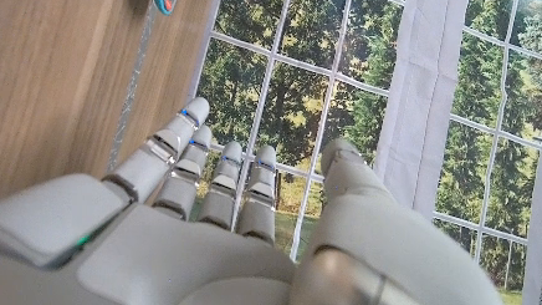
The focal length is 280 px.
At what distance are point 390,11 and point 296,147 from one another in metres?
0.345

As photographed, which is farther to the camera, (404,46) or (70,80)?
(404,46)

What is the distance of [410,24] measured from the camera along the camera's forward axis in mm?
646

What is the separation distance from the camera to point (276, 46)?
566 mm

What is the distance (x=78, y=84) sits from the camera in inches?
6.68

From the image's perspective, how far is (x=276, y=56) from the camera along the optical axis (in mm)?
565

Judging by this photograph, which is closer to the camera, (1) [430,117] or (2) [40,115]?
(2) [40,115]

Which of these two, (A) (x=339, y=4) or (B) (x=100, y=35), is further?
(A) (x=339, y=4)

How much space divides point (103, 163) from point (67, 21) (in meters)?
0.121

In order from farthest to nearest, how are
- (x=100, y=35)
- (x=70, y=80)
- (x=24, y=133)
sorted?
(x=100, y=35), (x=70, y=80), (x=24, y=133)

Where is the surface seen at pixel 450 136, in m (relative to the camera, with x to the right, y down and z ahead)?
(0.375, -0.031, 0.643)

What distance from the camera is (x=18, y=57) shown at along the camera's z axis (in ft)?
0.388

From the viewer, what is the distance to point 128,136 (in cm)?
27.3

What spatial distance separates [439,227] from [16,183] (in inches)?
27.29

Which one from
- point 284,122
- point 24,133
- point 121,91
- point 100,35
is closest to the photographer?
point 24,133

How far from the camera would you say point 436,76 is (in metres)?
0.649

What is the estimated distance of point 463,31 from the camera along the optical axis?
678mm

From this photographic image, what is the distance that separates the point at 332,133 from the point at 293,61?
155mm

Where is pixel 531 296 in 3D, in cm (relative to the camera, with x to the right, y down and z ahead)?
(54.2, 28.3, 65.3)

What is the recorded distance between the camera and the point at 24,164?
0.137m

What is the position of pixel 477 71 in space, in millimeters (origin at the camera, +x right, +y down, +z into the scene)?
(447, -163, 676)

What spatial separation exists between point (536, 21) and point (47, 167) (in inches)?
38.46

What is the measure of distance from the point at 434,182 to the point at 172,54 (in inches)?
22.33
